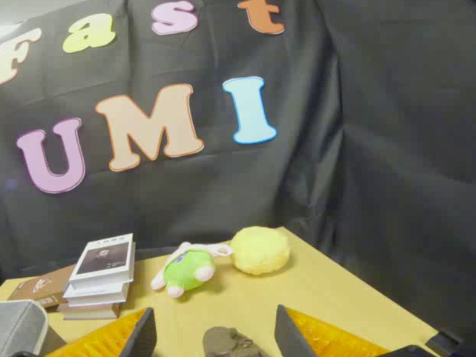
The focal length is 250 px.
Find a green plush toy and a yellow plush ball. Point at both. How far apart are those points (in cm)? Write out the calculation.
Green plush toy: pixel (184, 274), depth ≈ 60.8 cm
Yellow plush ball: pixel (260, 245), depth ≈ 65.6 cm
Gap across the image ≈ 20.9 cm
Depth gap = 65.6 − 60.8 = 4.8 cm
Distance = √(gap across the image² + depth gap²) = √(20.9² + 4.8²) = 21.4 cm
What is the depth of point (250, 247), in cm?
66.4
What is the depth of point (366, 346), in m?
0.085
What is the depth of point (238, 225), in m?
1.035
